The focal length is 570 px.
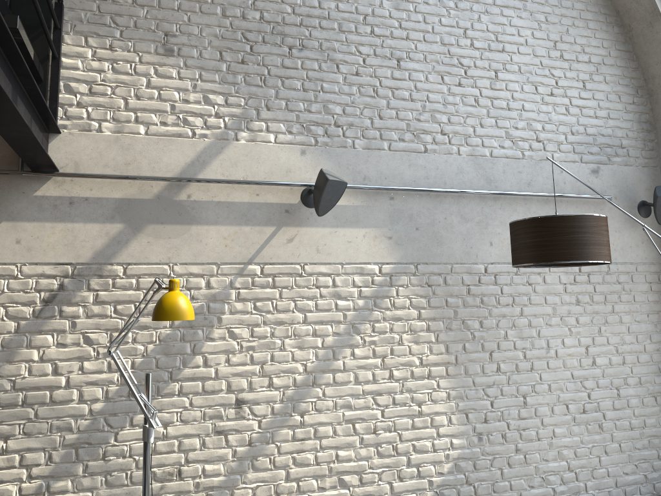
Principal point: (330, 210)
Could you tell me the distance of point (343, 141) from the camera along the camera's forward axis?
391cm

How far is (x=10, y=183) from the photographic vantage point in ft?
10.7

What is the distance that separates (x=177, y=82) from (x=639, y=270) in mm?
3751

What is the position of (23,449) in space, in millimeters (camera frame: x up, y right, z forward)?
(-1284, -1650, 3071)

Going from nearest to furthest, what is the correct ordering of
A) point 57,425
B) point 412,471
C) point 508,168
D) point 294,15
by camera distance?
point 57,425 → point 412,471 → point 294,15 → point 508,168

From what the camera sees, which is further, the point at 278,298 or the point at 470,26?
the point at 470,26

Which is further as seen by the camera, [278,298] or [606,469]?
[606,469]

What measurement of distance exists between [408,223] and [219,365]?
157cm

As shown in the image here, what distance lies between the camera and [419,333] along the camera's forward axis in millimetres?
3870

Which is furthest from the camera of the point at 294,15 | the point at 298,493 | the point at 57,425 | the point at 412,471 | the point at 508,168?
the point at 508,168

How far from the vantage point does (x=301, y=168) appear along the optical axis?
3.79 meters

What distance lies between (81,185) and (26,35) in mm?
904

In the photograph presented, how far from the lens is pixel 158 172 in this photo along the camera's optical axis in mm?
3507

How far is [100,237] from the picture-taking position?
3.35 metres

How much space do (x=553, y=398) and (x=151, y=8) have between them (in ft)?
12.6

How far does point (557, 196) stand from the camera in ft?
14.2

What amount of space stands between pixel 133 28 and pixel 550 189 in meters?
3.18

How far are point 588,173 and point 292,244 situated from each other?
8.12 ft

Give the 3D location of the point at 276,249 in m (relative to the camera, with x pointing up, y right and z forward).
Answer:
(-0.25, -0.34, 3.66)

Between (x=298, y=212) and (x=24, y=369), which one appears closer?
(x=24, y=369)

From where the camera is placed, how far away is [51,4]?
124 inches

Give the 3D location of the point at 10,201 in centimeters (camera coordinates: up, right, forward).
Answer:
(5, -181, 323)

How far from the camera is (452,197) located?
4.10 metres
